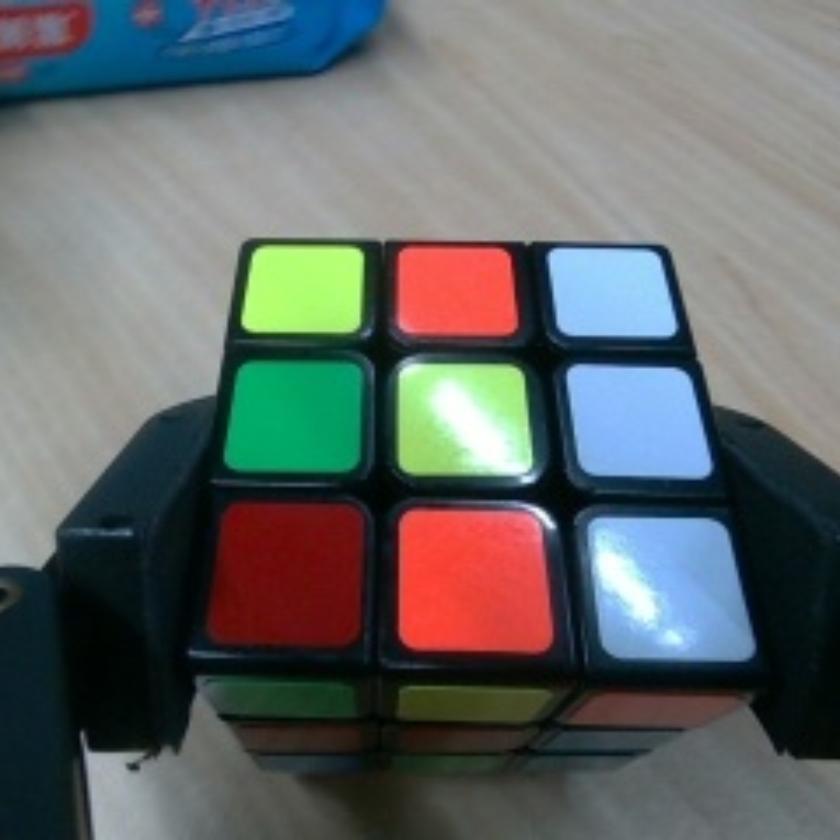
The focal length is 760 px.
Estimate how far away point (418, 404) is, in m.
0.09
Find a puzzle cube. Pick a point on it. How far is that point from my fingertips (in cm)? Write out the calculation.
Where the fingertips would meet: pixel (433, 463), depth ≈ 11.2 cm
Puzzle cube: pixel (470, 463), depth ≈ 8.1 cm
Forward = object depth - fingertip depth = 8.1 - 11.2 = -3.1 cm
Right of the fingertips ≈ 0.1 cm
Down from the fingertips ≈ -0.2 cm
Distance = sqrt(forward^2 + right^2 + down^2) = sqrt((-3.1)^2 + 0.1^2 + (-0.2)^2) = 3.1 cm
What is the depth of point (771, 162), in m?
0.22
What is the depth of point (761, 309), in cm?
18.9
